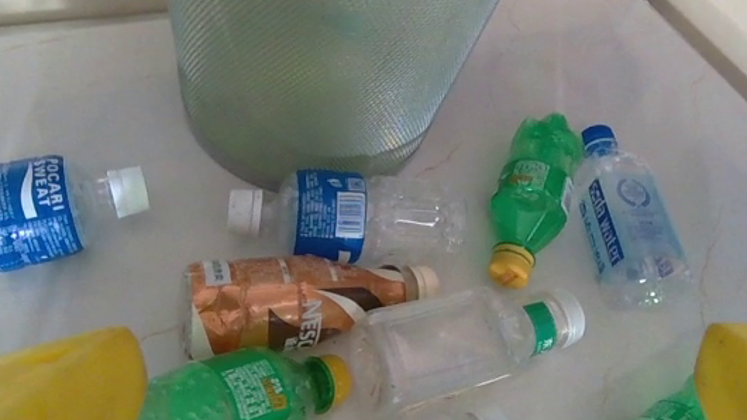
If this photo were rotated 90 degrees counterclockwise, would the small bottle at pixel x=338, y=216 be above or below the blue cap at pixel x=595, y=136?
below
To widen the gap between the blue cap at pixel x=595, y=136 and the small bottle at pixel x=338, y=216, which way in the picture should the blue cap at pixel x=595, y=136 be slid, left or right?
right
A scan reads the image's pixels row by row starting from the bottom. Which does it reach first, the blue cap at pixel x=595, y=136 or the small bottle at pixel x=338, y=216?
the small bottle
